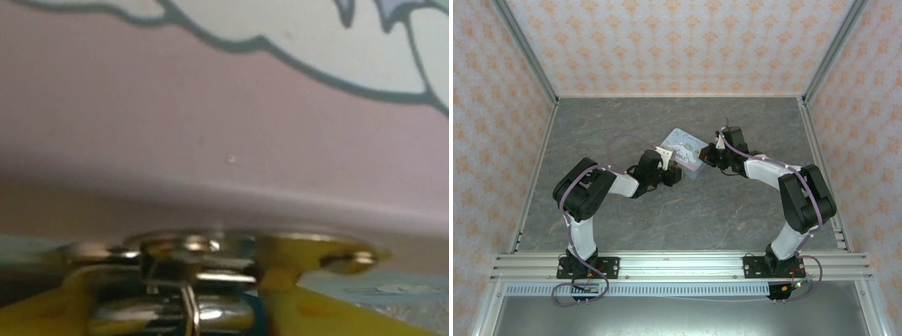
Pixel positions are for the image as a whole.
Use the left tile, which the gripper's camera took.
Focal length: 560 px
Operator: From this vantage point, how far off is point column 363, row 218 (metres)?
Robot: approx. 0.058 metres
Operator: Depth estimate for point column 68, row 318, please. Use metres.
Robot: approx. 0.078 metres
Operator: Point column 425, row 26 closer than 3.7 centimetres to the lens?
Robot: no
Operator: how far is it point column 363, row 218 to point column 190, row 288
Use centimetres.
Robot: approx. 2.5 centimetres
